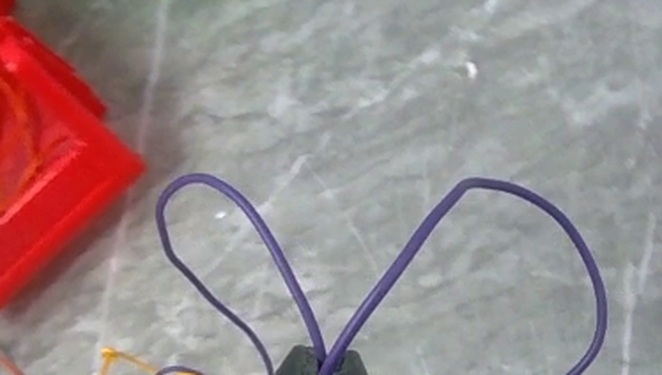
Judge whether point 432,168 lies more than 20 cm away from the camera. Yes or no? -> yes
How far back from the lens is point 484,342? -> 30.7 cm
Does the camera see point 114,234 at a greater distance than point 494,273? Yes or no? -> yes
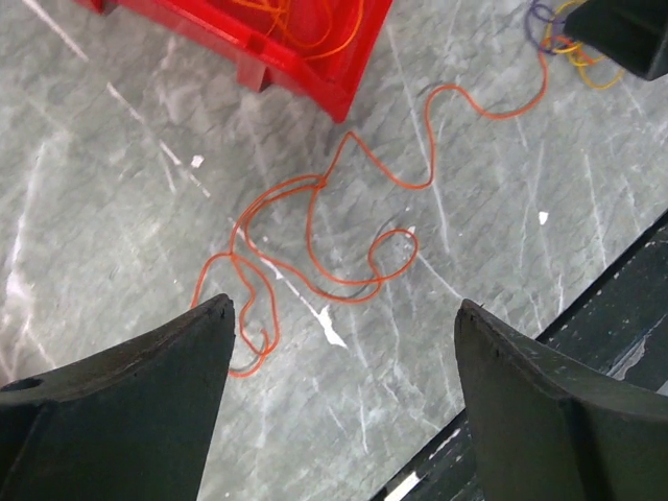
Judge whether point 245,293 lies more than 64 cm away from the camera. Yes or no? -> no
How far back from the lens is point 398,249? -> 30.5 cm
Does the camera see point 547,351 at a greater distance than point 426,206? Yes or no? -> no
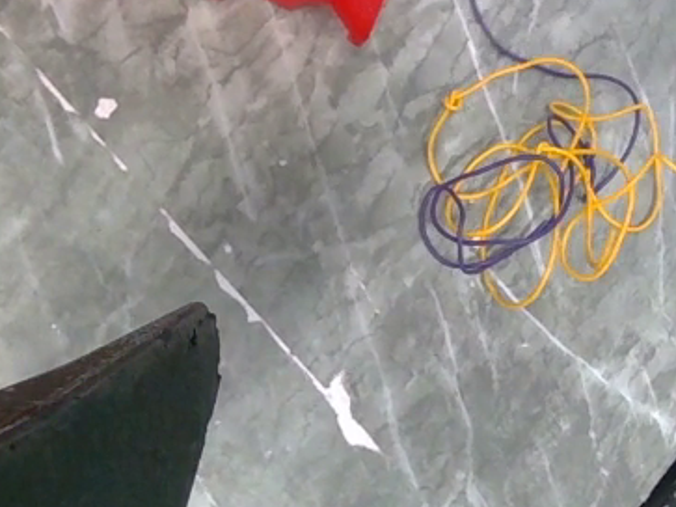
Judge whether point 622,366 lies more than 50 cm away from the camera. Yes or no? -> no
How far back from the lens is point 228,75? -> 29.5 cm
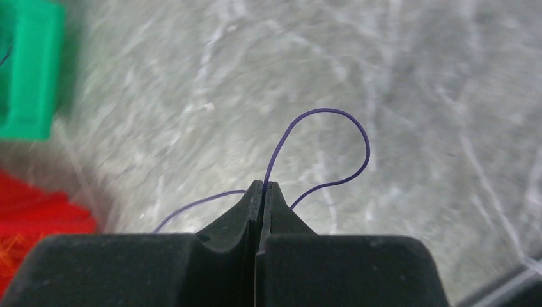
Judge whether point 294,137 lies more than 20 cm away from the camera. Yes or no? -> yes
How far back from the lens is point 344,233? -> 24.9 cm
